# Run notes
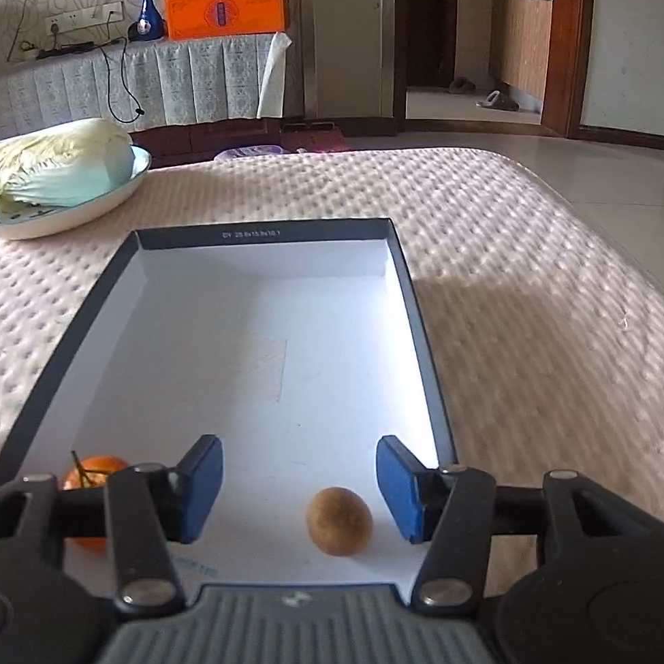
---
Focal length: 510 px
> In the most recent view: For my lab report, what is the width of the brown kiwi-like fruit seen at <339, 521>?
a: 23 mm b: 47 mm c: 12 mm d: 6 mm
a
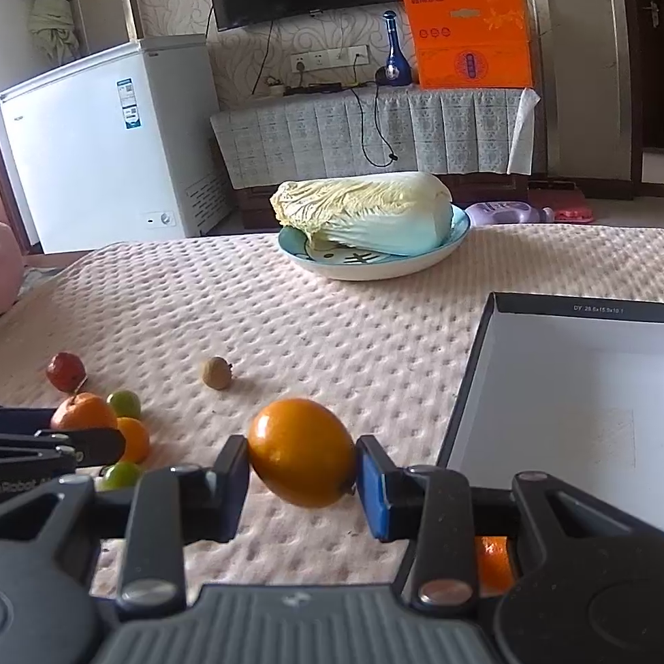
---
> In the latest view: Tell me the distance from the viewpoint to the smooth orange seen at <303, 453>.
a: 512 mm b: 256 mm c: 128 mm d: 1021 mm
c
